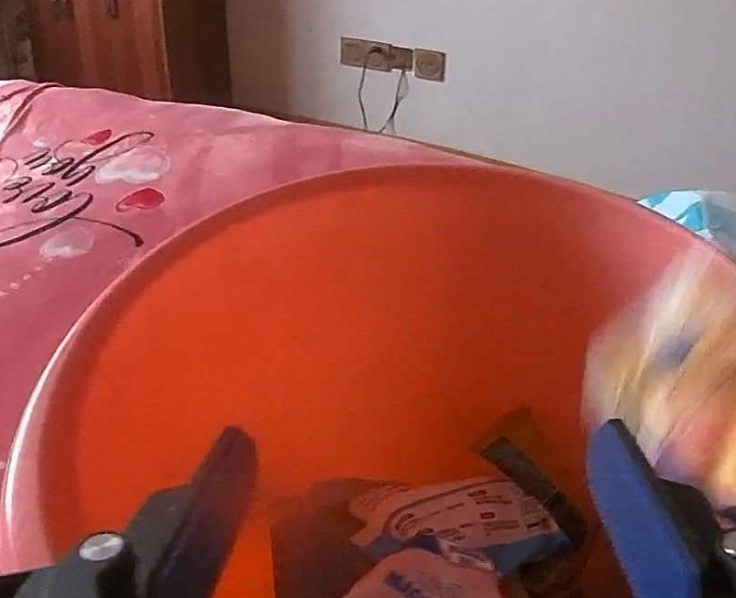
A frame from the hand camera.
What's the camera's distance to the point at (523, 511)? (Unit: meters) 0.238
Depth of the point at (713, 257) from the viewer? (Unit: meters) 0.162
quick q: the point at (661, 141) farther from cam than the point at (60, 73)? Nope
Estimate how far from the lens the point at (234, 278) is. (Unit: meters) 0.192
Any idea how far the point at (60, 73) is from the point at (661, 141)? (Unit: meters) 2.198
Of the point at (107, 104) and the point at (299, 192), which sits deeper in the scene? point at (107, 104)
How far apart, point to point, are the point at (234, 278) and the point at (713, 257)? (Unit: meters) 0.164
